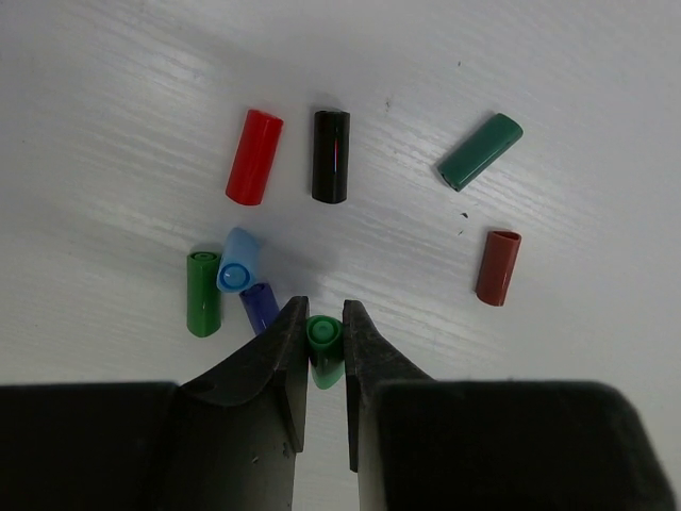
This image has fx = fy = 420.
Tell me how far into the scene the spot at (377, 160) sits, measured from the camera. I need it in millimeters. 151 mm
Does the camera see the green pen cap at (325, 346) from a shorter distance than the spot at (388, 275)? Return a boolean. true
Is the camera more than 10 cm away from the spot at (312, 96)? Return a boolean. true
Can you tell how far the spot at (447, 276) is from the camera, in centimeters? 17.4 cm
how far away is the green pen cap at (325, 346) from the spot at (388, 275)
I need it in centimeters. 5.5 cm
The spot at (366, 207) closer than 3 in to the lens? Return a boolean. false
